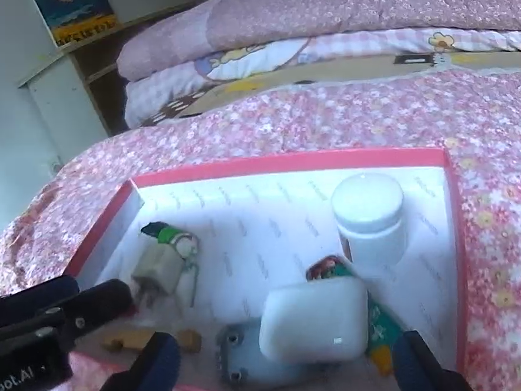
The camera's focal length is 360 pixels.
Do you think the white jar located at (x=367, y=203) is too wide for the gripper fingers if they open to 2 inches?
no
Without touching the camera, which way should the white jar be moved sideways so that it's centred horizontally in the frame?
left
